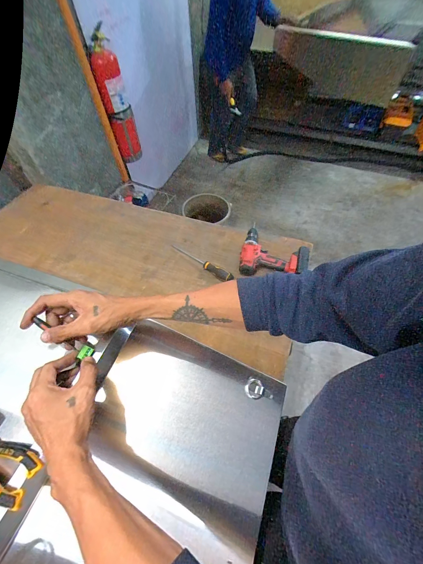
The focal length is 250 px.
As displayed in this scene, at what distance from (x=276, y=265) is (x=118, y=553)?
67.2 centimetres

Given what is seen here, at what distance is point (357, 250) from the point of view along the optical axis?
1.745m

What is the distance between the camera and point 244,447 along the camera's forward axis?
0.443 metres

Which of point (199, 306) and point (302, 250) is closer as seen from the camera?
point (199, 306)

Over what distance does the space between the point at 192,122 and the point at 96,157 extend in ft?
3.467

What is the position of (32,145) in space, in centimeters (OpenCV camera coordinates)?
(-68.2, -51.9, 95.3)

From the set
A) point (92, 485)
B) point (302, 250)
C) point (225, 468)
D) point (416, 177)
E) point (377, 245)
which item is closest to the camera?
point (92, 485)

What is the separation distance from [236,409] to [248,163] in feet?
7.143

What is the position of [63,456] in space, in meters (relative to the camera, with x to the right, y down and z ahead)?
(-0.167, 0.197, 0.282)

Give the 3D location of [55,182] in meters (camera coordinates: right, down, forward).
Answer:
(-0.675, -0.427, 1.079)

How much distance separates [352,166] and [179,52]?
5.515 ft

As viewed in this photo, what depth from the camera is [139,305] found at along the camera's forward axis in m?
0.384

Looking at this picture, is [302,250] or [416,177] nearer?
[302,250]

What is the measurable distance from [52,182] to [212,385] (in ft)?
3.608

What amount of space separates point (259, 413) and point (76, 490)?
0.321 meters

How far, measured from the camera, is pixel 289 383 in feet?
4.122

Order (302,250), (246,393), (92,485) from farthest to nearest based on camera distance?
1. (302,250)
2. (246,393)
3. (92,485)

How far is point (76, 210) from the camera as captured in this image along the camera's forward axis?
957 mm

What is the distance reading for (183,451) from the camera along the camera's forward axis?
419mm

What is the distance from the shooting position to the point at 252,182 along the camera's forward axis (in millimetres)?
2165

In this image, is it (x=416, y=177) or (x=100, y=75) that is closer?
(x=100, y=75)

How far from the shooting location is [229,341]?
64.2 cm

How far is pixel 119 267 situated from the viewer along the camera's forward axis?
81.6 centimetres
